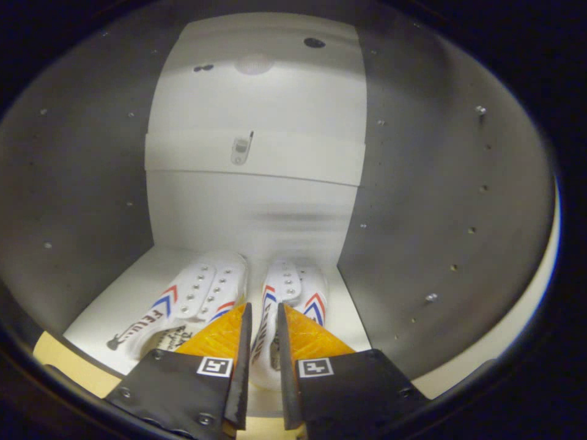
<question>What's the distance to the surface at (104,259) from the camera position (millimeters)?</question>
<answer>~169 millimeters.</answer>
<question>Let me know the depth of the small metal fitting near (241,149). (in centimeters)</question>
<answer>~25.7 centimeters.</answer>
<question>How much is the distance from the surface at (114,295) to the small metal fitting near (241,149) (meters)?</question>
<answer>~0.287 meters.</answer>
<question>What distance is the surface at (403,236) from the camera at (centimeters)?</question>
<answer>~15.4 centimeters.</answer>
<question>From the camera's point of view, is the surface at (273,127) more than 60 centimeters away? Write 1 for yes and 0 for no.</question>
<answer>0</answer>
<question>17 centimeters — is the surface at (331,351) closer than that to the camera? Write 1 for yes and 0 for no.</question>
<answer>1</answer>
